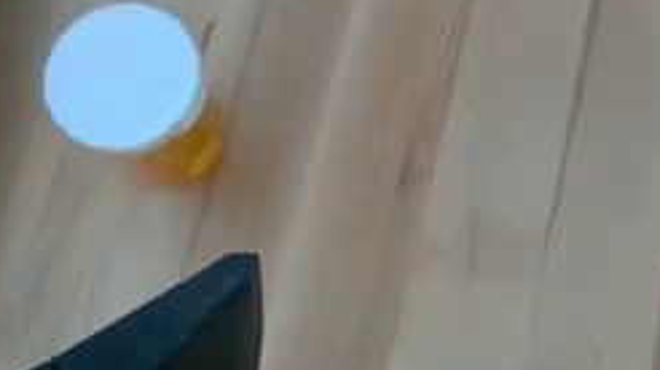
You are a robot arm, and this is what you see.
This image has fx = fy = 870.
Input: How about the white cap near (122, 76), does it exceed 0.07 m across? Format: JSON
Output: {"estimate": false}
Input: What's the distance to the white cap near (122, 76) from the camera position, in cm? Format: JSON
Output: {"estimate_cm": 25.0}
